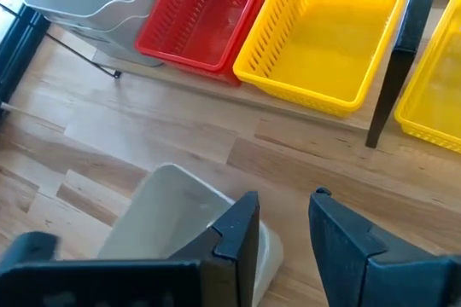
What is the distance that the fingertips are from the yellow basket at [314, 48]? Measured from the fingertips, the yellow basket at [314, 48] is 237 millimetres away.
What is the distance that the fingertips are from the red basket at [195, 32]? Measured from the fingertips, the red basket at [195, 32] is 302 millimetres away.
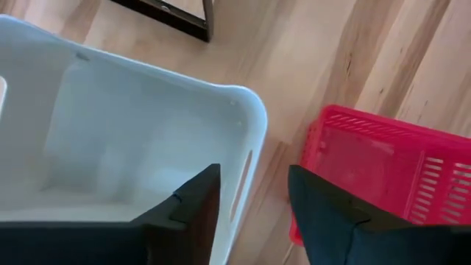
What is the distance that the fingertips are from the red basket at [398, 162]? Measured from the fingertips, the red basket at [398, 162] is 206 millimetres away.
